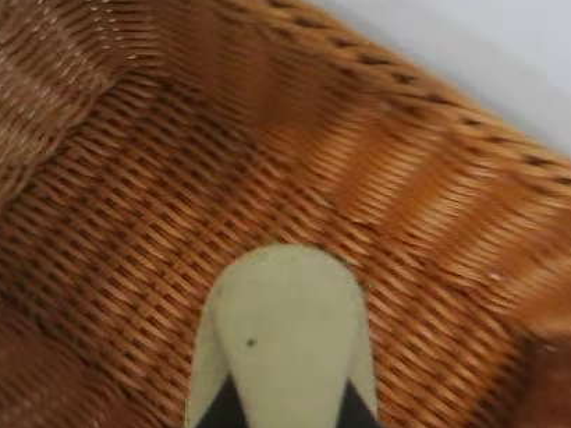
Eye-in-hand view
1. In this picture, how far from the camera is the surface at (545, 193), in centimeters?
approx. 21.7 cm
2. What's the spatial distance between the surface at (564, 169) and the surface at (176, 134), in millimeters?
approx. 147 mm
